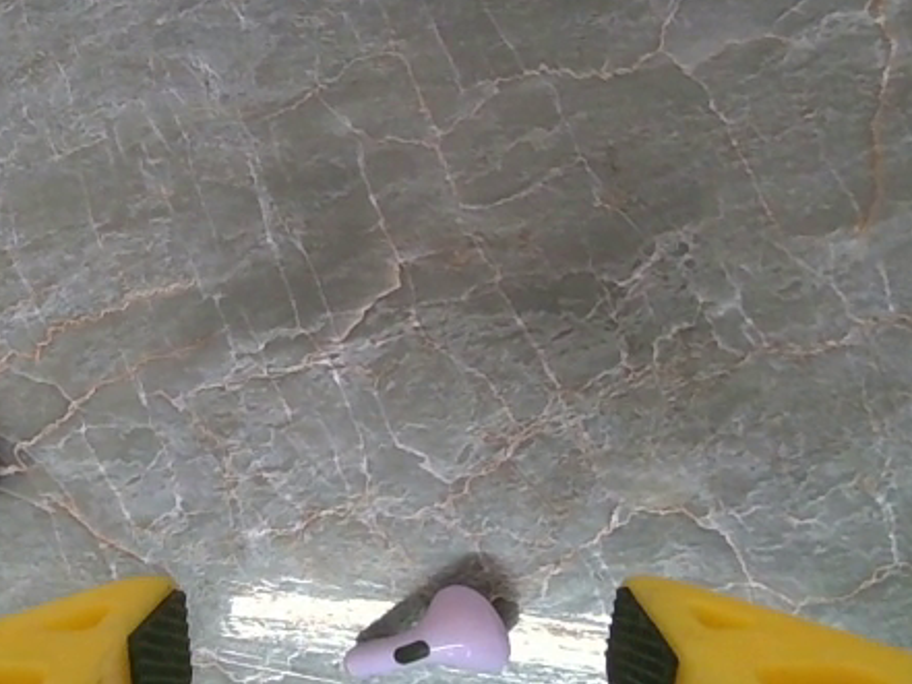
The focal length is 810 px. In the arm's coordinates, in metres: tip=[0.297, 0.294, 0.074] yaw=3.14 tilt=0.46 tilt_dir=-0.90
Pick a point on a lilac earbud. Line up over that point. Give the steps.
Lilac earbud: pixel (462, 631)
Where the gripper would land: (489, 473)
Error right in the image ≈ -0.003 m
Error up in the image ≈ -0.025 m
Image right, in the arm's axes = (cos(yaw), sin(yaw)) = (cos(3.14), sin(3.14)) = (-1.000, 0.002)
Image up, in the arm's axes = (-sin(yaw), cos(yaw)) = (-0.002, -1.000)
Move = error right * image right + error up * image up = -0.003 * (-1.000, 0.002) + (-0.025) * (-0.002, -1.000) = (0.003, 0.025) m
Target = tip + move = (0.297, 0.294) + (0.003, 0.025) = (0.300, 0.319) m
Length of the move = sqrt(0.003^2 + 0.025^2) = 0.025 m
Lined up before the move (within 0.02 m)? 0.025 >= 0.02, so no
